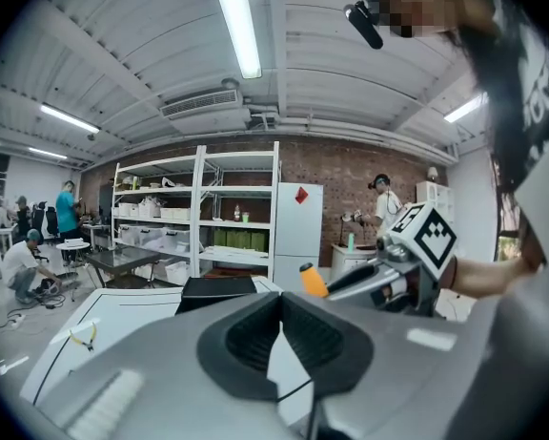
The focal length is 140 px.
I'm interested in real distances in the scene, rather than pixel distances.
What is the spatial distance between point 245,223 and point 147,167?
204.6 cm

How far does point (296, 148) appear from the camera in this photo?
2.266m

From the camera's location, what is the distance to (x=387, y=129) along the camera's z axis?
1.991m

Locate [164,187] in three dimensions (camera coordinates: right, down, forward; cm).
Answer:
(-167.9, -49.7, 186.7)

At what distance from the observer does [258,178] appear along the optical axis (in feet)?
7.448

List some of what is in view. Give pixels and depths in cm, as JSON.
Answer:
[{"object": "white fridge", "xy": [296, 228], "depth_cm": 165.1}]

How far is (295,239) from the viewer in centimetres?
165.4

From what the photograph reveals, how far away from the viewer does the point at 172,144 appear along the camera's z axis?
2.438 meters

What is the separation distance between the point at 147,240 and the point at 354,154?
140.60 inches

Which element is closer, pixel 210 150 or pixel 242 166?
pixel 242 166

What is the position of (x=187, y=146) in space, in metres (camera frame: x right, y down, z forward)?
(-1.720, -1.450, 2.417)

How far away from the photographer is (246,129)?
2.164m

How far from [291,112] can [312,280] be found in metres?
2.742

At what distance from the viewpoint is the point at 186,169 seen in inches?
86.51

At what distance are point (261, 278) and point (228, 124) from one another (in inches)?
93.77

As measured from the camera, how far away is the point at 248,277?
55.9cm

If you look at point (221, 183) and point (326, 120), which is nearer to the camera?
point (326, 120)
